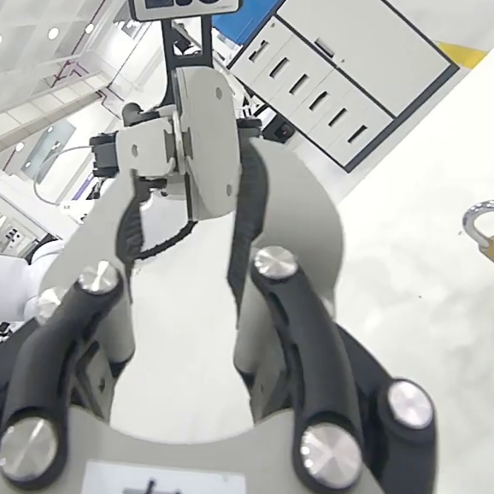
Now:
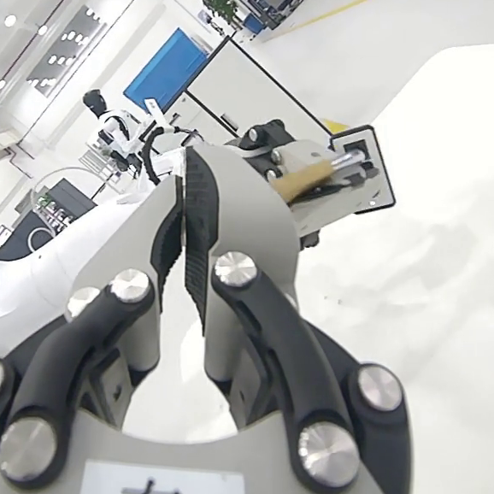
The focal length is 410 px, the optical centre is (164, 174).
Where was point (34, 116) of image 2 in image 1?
[122, 58]
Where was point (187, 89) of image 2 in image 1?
[276, 13]
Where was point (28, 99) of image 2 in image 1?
[116, 41]
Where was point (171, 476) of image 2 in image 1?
on the gripper
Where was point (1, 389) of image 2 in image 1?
on the gripper
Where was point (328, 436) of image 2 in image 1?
on the gripper
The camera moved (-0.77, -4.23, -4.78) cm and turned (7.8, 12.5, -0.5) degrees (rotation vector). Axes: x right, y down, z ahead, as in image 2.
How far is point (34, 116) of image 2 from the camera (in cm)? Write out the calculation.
Match in image 1: (122, 58)
Lens distortion: small
Without the rotation = (122, 58) rotated by (-7.8, -12.5, 0.5) degrees = (31, 112)
Parallax in y = 112 - 116 = -4 px, too small to triangulate
Depth by eye ≈ 658.0 cm
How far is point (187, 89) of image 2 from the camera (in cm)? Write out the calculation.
Match in image 1: (276, 13)
Lens distortion: small
Without the rotation = (276, 13) rotated by (-7.8, -12.5, 0.5) degrees = (182, 79)
Parallax in y = 79 - 89 = -10 px
Pixels from centre = 79 - 174 = -95 px
Depth = (focal length · move down - pixels from centre · move ahead) / parallax = (410 · (-4.23) - (-95) · (-4.78)) / (-10) = (-1734.3 - 454.1) / (-10) = -2188.4 / (-10) = 218.8 cm
